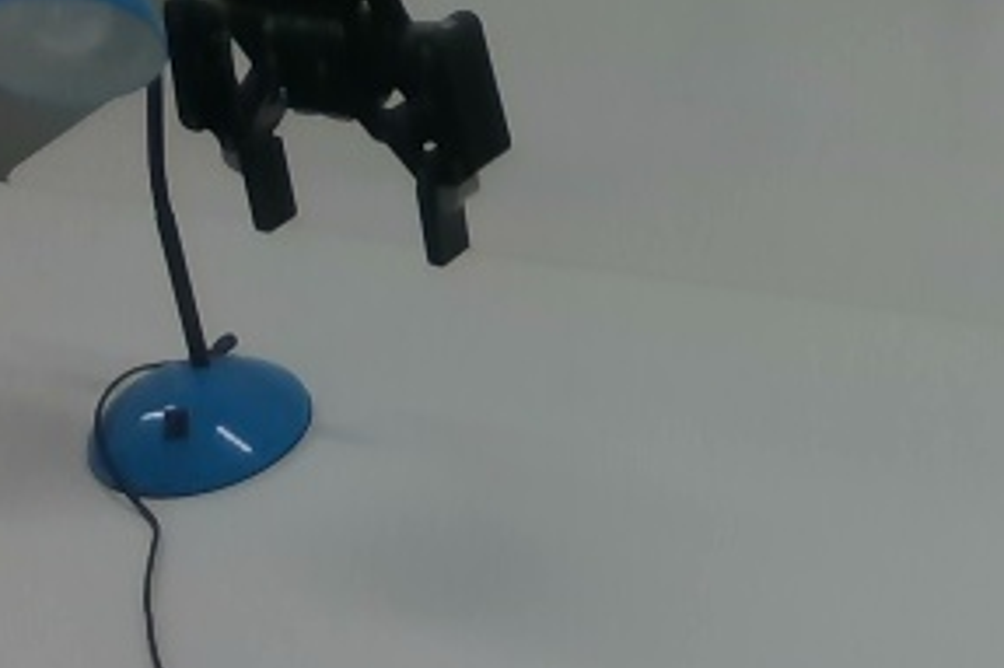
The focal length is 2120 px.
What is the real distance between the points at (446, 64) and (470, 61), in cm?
1.6
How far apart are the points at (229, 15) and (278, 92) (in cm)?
3.6
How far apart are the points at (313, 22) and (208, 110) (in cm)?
8.2
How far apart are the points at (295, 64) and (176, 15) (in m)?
0.059
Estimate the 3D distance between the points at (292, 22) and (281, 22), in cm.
0.6
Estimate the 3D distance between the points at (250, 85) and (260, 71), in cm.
1.3
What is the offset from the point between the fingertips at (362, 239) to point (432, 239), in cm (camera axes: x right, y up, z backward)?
3.3, -0.3, 3.7
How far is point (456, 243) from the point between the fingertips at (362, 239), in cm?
5.7
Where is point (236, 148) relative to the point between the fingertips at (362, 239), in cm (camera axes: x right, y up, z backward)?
-5.2, 3.8, 0.6
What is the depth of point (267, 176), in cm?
89.9
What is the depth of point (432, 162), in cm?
83.3
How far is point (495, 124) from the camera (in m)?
0.833
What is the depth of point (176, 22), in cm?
86.7
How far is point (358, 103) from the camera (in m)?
0.830
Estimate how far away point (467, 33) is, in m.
0.814
